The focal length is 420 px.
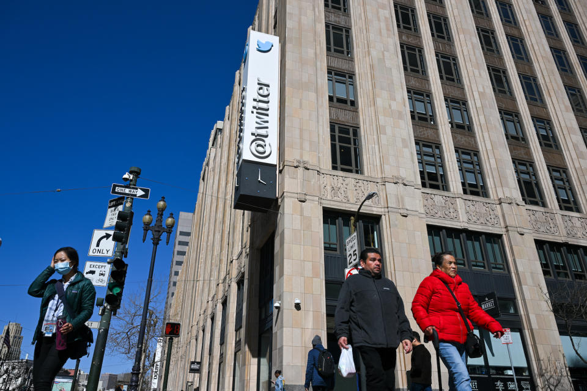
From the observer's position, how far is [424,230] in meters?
21.7

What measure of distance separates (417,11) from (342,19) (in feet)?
19.9

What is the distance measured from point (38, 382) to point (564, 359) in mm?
23164

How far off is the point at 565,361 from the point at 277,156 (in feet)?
58.2

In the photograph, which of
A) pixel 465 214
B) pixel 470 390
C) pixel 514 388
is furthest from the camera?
pixel 465 214

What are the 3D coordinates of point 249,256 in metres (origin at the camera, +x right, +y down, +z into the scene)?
(-2.72, 3.73, 25.58)

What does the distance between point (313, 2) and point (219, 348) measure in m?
25.7

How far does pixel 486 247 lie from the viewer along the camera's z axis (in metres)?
23.0

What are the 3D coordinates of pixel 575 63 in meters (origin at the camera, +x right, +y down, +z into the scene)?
(21.81, -10.21, 32.28)

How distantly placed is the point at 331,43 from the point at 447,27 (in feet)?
31.6

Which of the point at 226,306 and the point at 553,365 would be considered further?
the point at 226,306

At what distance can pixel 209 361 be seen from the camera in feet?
118

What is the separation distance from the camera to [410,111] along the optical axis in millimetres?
25609

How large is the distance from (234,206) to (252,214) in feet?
15.5

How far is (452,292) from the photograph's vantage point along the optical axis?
21.2 ft

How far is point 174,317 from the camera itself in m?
79.6

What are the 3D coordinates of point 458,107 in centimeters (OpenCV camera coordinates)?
(1066, -571, 2695)

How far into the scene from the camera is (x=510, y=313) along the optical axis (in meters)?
21.6

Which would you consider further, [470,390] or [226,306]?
[226,306]

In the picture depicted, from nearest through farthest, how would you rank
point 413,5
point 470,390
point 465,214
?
point 470,390 → point 465,214 → point 413,5

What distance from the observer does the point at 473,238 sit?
2320 cm

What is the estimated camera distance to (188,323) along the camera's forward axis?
5525 centimetres
